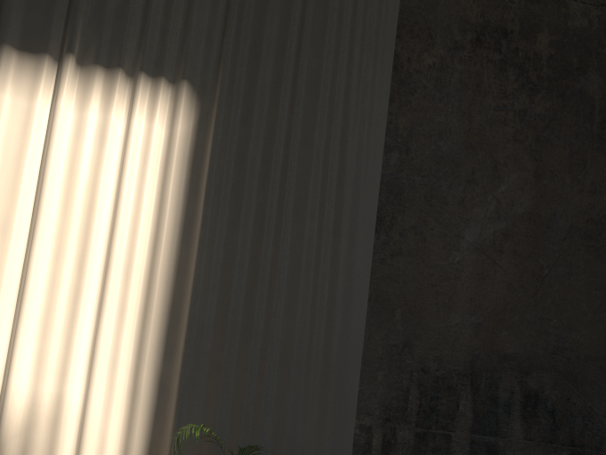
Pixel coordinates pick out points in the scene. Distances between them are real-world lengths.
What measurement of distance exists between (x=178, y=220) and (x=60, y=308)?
128cm

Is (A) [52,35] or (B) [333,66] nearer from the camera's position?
(A) [52,35]

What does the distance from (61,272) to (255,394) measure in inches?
77.3

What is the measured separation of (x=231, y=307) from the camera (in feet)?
22.3

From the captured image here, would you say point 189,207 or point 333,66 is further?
point 333,66

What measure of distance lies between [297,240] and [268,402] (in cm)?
148

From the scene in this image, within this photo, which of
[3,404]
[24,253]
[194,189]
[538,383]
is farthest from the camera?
[538,383]

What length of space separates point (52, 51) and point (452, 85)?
12.5 ft

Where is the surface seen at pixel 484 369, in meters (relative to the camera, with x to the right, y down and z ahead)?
(1.72, 1.34, 7.40)

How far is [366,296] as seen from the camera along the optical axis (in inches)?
282

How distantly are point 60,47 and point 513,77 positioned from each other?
441 cm

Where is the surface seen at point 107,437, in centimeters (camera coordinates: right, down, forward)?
(-163, 175, 634)

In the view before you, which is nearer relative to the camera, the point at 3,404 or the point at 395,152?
the point at 3,404

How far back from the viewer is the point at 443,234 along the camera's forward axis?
7596 millimetres

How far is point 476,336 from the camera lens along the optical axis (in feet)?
24.4

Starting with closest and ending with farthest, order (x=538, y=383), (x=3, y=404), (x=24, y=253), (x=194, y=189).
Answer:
1. (x=3, y=404)
2. (x=24, y=253)
3. (x=194, y=189)
4. (x=538, y=383)

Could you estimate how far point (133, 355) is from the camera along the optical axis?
6586 millimetres

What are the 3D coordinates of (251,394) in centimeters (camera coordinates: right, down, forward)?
(-45, 145, 670)

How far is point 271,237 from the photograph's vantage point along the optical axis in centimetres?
704

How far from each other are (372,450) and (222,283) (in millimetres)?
2040

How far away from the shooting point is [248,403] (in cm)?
667

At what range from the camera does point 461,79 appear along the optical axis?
7.99 meters

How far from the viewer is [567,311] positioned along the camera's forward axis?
7.71 m
